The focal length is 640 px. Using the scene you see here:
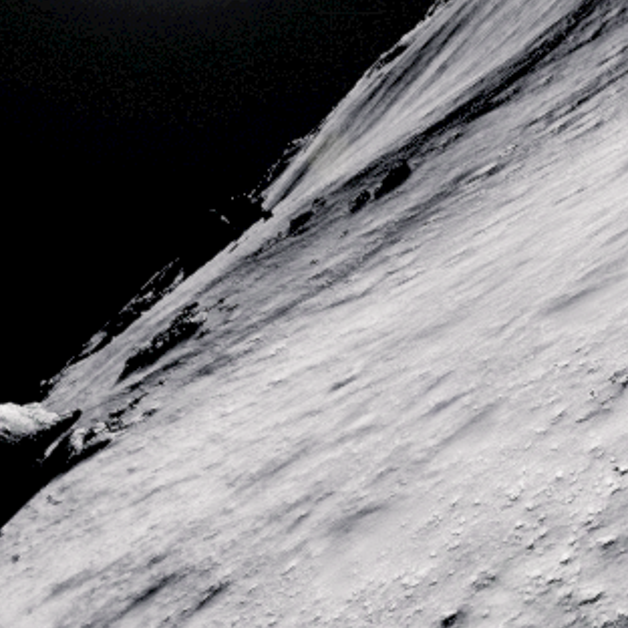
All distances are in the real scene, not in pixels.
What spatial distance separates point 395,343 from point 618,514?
9.51 m

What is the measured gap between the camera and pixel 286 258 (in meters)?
37.6

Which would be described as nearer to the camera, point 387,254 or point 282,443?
point 282,443

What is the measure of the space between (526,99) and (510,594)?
33862mm

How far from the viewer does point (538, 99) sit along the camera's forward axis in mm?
31956

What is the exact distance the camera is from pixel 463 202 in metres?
25.5

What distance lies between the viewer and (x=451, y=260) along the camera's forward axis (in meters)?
18.2

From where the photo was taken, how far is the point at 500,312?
35.4 feet

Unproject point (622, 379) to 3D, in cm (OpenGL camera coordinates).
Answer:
(296, -61, -596)

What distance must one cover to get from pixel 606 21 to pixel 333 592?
36.6 m

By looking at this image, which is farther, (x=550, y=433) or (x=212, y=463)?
(x=212, y=463)

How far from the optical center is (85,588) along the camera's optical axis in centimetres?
1277

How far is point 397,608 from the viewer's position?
18.0 ft

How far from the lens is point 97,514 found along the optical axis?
17.6 meters

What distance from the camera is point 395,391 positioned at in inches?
431

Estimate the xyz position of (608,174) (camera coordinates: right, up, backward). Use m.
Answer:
(7.18, 3.41, -14.74)

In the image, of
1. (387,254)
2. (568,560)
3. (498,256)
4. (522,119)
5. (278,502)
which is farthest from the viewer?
(522,119)

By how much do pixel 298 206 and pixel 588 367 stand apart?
44.0 meters

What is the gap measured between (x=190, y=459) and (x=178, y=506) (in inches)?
122

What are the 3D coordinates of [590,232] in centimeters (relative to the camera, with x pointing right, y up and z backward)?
(511, 152, -1129)

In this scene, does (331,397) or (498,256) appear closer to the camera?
(331,397)

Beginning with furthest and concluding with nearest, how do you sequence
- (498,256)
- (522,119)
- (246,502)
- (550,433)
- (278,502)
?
(522,119) → (498,256) → (246,502) → (278,502) → (550,433)

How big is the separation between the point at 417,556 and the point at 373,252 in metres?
22.2
